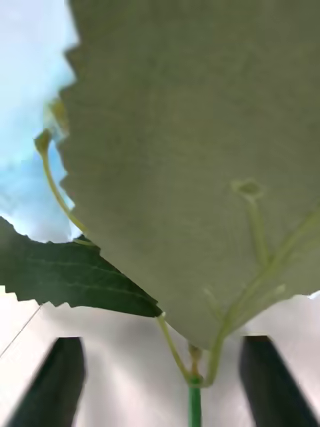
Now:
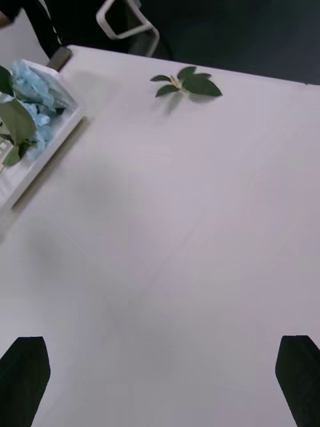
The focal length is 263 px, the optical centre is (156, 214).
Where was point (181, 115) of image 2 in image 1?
out of view
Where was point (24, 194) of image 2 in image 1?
out of view
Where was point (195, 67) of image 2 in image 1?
out of view
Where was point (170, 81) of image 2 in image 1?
out of view
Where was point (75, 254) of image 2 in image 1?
out of view
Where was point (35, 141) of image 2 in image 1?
out of view
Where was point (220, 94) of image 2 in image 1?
out of view
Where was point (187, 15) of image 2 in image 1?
out of view
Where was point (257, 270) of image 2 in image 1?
out of view
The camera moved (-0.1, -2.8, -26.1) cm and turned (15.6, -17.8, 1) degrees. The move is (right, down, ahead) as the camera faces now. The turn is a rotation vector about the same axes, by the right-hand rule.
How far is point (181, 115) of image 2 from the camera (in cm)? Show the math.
In image 1: out of view, so can't triangulate
Depth ≈ 49.1 cm
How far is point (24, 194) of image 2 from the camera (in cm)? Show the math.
In image 1: out of view, so can't triangulate
Depth ≈ 66.1 cm
